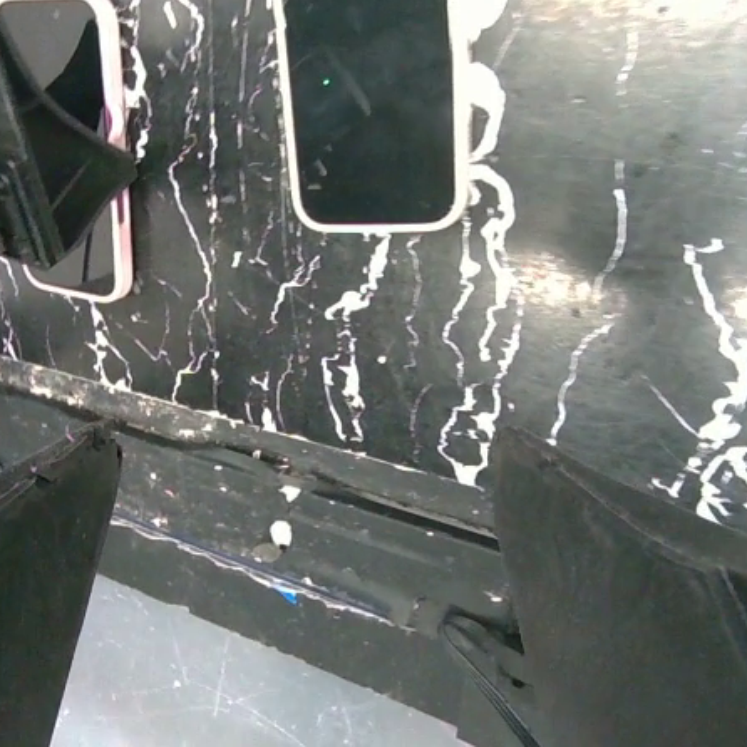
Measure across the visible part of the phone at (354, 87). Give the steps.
True size ~ 7.4 cm
Opposite edges: (281, 88), (461, 86)
Size in the image = sqrt((461 - 281)**2 + (88 - 86)**2) = 180 px
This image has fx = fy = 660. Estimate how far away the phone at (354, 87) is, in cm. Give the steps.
Depth = focal length * true size / size in the image = 660 * 7.4 / 180 = 27.1 cm
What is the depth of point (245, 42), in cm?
28.5
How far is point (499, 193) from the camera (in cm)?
25.7
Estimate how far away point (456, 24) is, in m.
0.23
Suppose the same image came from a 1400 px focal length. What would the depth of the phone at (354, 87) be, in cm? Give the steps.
Depth = focal length * true size / size in the image = 1400 * 7.4 / 180 = 57.6 cm
